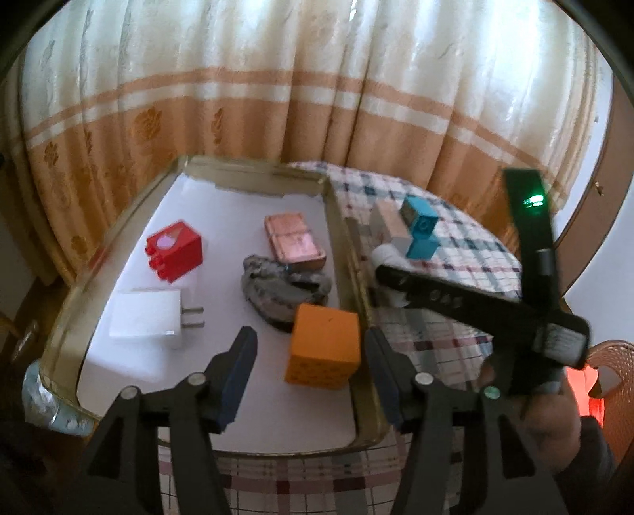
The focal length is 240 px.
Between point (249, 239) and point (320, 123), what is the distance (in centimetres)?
31.9

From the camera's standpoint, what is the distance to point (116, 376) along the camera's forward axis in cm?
11.2

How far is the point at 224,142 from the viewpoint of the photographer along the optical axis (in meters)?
0.441

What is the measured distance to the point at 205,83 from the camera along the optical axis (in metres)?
0.307

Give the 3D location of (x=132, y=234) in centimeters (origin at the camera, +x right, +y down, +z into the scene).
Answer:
(-16.5, -3.4, 18.1)

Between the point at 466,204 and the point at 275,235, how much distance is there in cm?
63.4

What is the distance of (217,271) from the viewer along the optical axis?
0.199 metres

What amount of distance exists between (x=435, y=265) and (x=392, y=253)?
3.80 inches

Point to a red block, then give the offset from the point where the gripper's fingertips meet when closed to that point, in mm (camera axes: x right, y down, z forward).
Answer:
(174, 250), offset (-103, -51, 34)

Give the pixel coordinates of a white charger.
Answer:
(147, 317)

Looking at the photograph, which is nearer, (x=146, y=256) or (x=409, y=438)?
(x=409, y=438)

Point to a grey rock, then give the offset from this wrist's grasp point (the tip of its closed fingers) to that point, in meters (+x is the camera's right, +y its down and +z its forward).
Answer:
[277, 289], offset (-0.021, -0.022, 0.029)

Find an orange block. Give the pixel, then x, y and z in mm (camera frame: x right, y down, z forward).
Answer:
(323, 349), at (8, 43, 128)

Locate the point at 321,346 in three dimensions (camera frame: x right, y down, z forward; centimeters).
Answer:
(0.7, 4.2, 12.9)

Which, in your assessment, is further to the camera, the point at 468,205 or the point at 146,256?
the point at 468,205

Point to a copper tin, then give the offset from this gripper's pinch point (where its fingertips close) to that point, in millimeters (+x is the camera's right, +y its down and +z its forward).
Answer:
(293, 242), offset (-14, -61, 92)

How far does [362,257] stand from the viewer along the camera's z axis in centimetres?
26.6

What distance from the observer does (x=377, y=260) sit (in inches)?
8.96

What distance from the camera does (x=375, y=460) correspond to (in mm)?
122

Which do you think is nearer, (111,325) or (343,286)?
(111,325)

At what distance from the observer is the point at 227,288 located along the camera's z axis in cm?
19.0

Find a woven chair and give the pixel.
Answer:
(610, 365)

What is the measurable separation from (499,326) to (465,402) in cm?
5.6
